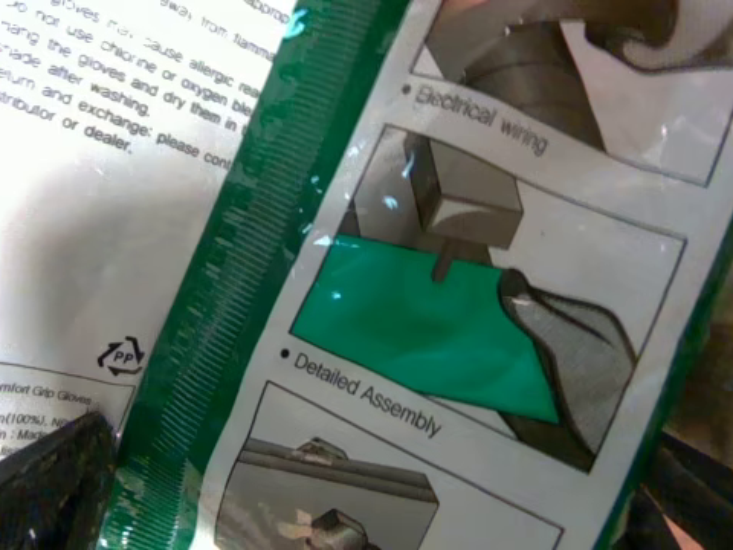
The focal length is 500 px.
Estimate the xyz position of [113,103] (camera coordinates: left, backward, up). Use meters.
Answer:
(0.047, -0.089, 0.032)

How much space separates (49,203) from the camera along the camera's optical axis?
0.089 m

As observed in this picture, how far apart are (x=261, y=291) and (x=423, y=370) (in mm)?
31

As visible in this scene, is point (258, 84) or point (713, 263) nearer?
point (713, 263)

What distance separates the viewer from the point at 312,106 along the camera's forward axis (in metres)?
0.086

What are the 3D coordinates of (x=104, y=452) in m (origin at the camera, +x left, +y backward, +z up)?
(0.051, -0.093, -0.035)

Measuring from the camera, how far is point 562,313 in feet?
0.247

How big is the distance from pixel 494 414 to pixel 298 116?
0.059m

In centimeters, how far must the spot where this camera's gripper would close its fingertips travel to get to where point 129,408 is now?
4.2

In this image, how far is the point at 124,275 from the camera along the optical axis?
0.093 meters

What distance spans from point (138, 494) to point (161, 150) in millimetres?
66

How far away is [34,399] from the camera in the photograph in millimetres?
92

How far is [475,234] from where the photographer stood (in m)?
0.077

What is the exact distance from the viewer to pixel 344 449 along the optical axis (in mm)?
78

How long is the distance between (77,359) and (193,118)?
0.052 metres

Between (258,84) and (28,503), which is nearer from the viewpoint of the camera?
(28,503)

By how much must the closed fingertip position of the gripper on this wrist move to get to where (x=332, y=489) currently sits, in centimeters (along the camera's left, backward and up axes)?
(0.0, 1.7, 0.1)

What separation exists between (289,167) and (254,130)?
1.2 centimetres

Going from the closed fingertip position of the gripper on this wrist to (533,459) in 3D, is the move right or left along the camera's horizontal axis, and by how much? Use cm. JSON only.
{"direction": "right", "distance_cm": 3.0}

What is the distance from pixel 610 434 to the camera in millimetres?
75

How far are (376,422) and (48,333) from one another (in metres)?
0.065

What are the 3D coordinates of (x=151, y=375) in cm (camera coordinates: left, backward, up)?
(4.2, -9.4, -2.0)

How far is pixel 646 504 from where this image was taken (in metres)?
0.082
